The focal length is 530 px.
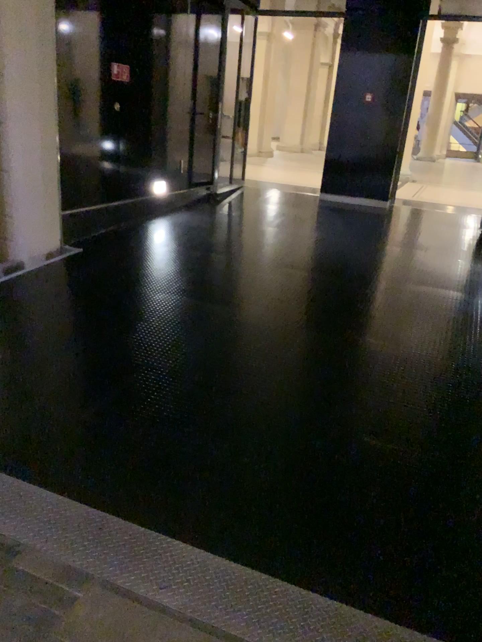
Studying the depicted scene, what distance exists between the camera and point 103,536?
1.96 meters

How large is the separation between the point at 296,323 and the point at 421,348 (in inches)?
34.2

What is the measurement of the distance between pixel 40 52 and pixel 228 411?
3540 mm

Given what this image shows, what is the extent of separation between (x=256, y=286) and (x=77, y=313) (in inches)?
57.9

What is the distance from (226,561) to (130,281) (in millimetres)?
2908

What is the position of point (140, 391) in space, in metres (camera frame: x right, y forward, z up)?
(-0.54, 2.89, -0.42)

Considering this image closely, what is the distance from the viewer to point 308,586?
1810mm

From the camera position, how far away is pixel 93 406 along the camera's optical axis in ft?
8.97

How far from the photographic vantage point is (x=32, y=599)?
1706 mm

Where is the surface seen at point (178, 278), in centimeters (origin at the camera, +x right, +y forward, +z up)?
(-52, 453, 30)

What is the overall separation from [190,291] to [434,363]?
193 cm

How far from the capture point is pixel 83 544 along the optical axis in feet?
6.31

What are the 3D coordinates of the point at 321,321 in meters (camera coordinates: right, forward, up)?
(0.59, 3.88, -0.05)

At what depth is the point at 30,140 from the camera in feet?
15.5

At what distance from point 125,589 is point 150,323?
2119 mm

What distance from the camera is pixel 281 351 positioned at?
3436mm

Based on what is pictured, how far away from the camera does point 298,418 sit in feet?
9.05

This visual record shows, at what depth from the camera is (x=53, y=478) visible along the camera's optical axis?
2217 millimetres
